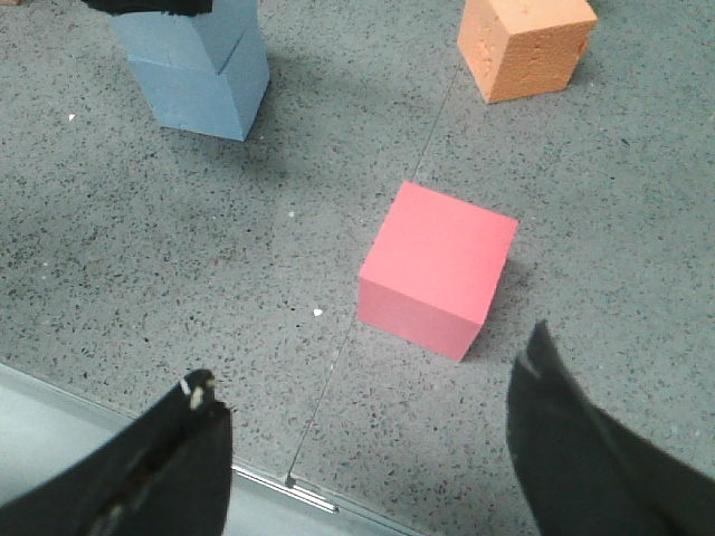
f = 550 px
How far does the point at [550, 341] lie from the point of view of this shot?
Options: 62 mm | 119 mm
119 mm
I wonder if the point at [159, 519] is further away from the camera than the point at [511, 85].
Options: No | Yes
No
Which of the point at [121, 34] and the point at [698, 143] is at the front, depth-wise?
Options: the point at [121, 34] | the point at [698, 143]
the point at [121, 34]
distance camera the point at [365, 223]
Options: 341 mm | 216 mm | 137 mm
341 mm
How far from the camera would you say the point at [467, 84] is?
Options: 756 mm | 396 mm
396 mm
